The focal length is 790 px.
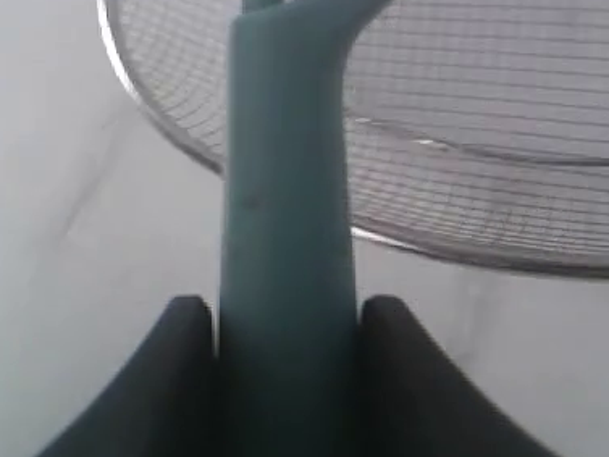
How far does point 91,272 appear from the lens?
351mm

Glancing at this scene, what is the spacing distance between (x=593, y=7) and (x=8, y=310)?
27.7 cm

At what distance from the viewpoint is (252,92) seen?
4.43 inches

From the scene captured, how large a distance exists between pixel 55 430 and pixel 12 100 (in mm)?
158

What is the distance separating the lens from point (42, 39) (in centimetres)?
38.6

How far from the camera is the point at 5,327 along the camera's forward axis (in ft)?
1.187

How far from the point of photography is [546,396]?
27.8cm

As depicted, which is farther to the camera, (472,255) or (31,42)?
(31,42)

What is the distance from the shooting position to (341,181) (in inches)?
4.47

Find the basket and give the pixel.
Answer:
(125, 55)

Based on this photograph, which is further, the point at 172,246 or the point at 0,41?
the point at 0,41

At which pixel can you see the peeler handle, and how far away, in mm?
(286, 215), 108 mm

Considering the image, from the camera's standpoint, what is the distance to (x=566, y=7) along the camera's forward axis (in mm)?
298

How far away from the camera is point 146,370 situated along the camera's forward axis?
9.1 cm

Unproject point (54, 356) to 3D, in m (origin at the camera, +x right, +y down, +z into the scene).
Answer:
(-0.109, 0.055, 0.350)

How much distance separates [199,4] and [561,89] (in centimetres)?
15.4

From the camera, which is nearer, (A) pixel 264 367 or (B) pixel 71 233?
(A) pixel 264 367

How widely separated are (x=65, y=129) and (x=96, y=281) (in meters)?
0.076

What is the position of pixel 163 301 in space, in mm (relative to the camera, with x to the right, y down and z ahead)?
(-59, 30, 336)
